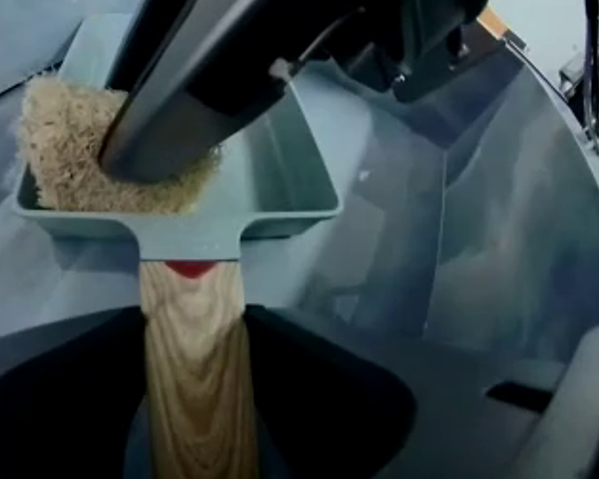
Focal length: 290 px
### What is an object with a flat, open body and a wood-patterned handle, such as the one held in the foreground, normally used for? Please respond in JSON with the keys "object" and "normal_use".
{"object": "pan", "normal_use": "cooking or frying food"}

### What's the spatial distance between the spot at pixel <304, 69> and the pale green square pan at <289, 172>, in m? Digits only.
0.153

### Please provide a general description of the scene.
A gripper with dark fingers holds a pale green, square pan by its wood-patterned handle. A tan, rough-textured mass lies at the left side of the pan, and a dark, elongated tool reaches in from above to touch it. Smooth grey and bluish surfaces fill much of the background.

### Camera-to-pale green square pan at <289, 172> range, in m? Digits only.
0.193

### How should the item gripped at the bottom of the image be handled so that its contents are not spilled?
It should be held firmly by its handle and kept level while it is moved.

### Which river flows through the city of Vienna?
The Danube

